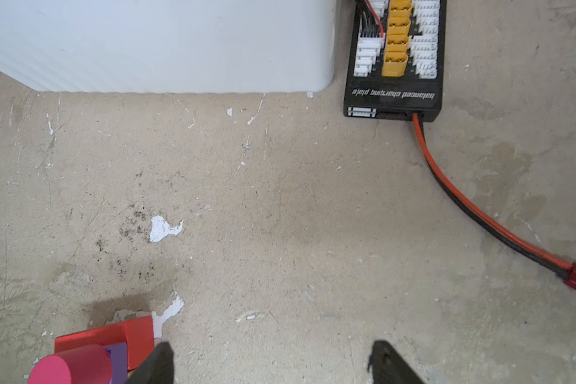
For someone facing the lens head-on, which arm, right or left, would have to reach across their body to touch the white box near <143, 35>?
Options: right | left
left

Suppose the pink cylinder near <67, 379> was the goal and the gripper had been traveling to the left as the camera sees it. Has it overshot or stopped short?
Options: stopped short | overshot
stopped short

